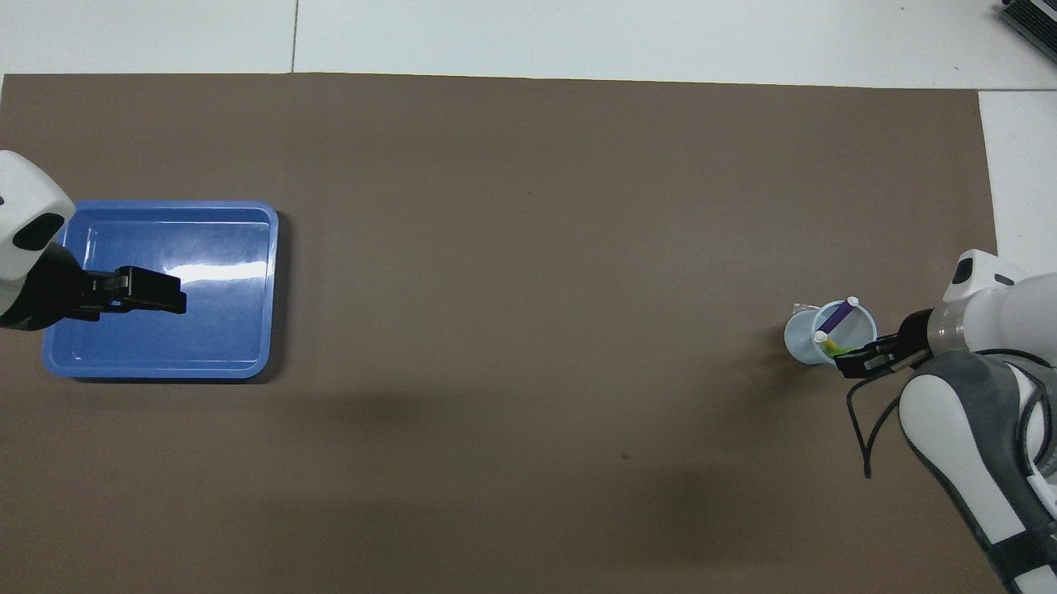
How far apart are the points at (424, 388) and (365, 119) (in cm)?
45.0
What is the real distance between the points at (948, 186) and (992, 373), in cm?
63.0
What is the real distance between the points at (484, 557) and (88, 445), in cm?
61.0
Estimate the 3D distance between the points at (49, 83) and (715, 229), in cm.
111.5
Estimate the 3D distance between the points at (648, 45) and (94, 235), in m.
0.941
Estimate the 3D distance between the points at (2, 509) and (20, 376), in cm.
19.2
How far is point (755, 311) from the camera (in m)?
0.886
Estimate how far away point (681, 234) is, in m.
0.898
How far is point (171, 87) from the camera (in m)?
0.928
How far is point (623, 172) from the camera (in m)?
0.920
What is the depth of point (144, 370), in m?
0.830
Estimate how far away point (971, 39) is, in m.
0.959
